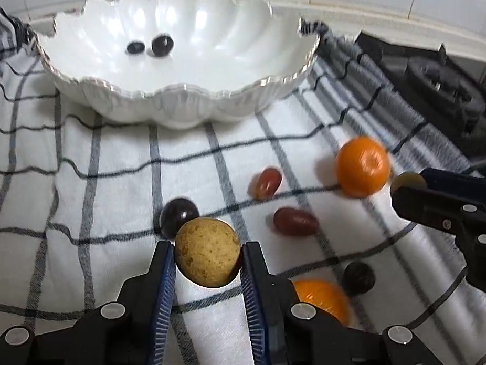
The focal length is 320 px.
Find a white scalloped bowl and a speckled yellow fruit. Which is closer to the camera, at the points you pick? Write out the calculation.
White scalloped bowl: pixel (238, 56), depth: about 37.8 cm
Speckled yellow fruit: pixel (206, 243), depth: about 11.3 cm
Comparison: 11.3 < 37.8
Answer: speckled yellow fruit
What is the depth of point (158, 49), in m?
0.359
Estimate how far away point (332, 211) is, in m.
0.231
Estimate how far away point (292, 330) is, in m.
0.071
